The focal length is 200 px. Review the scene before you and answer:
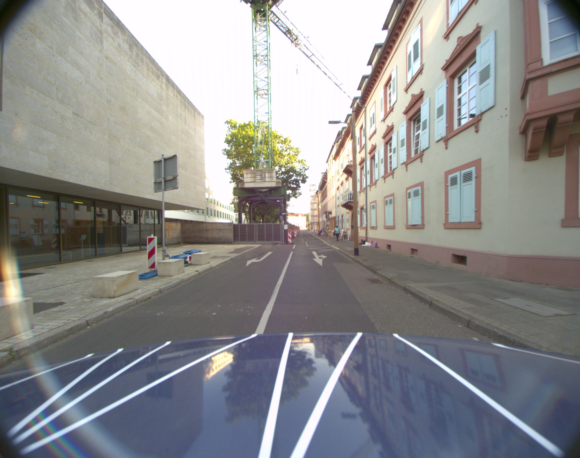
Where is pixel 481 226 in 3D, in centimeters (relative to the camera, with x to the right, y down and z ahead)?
(533, -14, 570)

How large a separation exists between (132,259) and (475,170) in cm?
1492

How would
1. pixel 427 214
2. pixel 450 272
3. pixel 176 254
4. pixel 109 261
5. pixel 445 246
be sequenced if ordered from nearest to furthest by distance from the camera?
1. pixel 450 272
2. pixel 445 246
3. pixel 427 214
4. pixel 109 261
5. pixel 176 254

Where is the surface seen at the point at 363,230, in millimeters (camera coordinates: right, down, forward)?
(5998, -56, 16894)

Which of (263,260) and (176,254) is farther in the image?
(176,254)

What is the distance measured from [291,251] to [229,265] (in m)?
5.88

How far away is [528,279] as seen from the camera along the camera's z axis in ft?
15.4

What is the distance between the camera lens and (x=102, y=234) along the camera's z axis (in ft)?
61.2

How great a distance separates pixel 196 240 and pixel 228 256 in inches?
380

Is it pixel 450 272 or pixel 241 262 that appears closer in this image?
pixel 450 272

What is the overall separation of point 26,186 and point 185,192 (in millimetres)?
7319

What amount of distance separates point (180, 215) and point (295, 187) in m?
22.3

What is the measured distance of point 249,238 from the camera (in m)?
19.7

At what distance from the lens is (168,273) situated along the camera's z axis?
6375 millimetres

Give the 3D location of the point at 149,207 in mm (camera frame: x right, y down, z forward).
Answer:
(-9190, -1528, 13211)

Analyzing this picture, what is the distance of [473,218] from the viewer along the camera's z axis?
5.99 metres

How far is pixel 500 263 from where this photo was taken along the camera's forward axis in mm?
5121

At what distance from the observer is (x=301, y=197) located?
51206 mm

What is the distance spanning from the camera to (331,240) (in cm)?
2369

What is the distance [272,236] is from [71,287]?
14637mm

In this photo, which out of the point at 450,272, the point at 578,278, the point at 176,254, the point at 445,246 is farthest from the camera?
the point at 176,254

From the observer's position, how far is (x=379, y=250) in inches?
515

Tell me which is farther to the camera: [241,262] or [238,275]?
[241,262]
